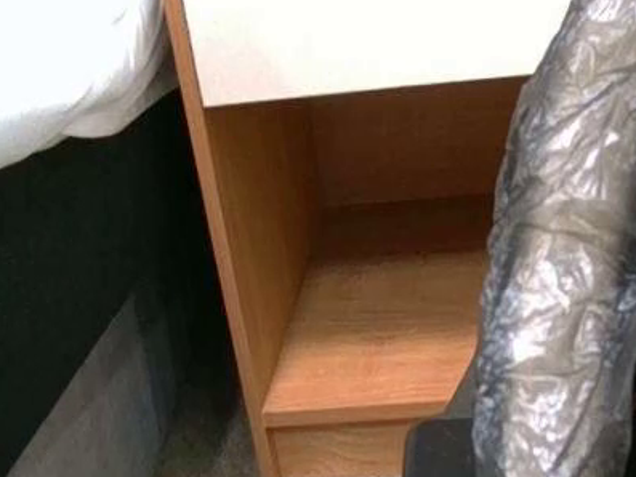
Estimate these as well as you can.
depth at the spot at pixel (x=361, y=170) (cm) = 90
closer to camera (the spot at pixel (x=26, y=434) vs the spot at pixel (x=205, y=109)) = spot at pixel (x=26, y=434)
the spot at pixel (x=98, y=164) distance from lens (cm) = 56
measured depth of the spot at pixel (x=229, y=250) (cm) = 61
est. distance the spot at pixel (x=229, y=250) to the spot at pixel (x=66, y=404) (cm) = 14
